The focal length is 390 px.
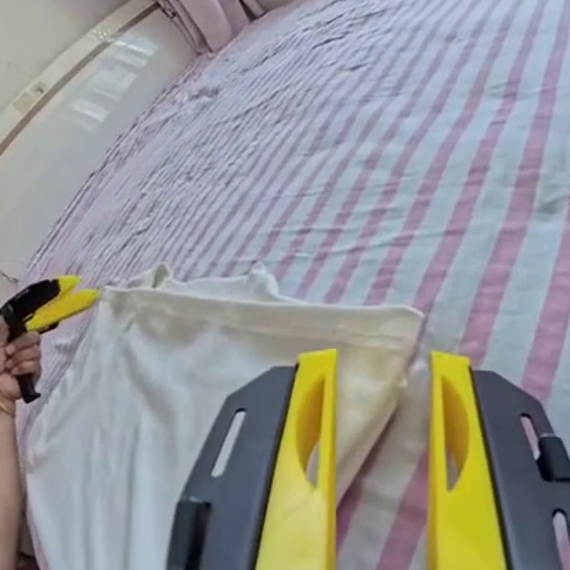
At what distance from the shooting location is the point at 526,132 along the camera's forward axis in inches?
11.27

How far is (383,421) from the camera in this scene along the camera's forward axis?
214 millimetres

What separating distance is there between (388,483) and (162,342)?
0.348 meters

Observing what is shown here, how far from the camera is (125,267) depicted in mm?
817

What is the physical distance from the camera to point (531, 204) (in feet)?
0.784

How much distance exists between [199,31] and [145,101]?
553 mm

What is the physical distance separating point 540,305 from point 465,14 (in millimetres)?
610

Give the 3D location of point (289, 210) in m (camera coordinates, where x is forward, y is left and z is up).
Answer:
(0.455, -0.004, 0.086)

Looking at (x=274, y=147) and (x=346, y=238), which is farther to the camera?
(x=274, y=147)

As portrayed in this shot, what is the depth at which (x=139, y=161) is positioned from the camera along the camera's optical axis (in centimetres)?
149.4

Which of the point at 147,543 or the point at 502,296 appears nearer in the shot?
the point at 502,296

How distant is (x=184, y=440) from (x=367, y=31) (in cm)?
86.4

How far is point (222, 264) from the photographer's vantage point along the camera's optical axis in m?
0.480

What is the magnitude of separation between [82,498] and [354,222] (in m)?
0.455

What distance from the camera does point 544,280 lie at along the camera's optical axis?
0.199 meters

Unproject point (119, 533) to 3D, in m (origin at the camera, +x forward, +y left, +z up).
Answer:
(0.328, 0.181, -0.233)

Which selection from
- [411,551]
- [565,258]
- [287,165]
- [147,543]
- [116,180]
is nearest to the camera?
[411,551]

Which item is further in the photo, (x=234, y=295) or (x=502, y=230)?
(x=234, y=295)

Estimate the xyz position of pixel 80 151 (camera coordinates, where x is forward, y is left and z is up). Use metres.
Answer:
(2.101, 1.192, 0.783)

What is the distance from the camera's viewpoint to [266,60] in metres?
1.213

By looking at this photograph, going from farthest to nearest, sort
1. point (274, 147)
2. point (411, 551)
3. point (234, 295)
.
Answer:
point (274, 147), point (234, 295), point (411, 551)

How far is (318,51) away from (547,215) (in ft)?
2.744

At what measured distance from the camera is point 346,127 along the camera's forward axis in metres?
0.502
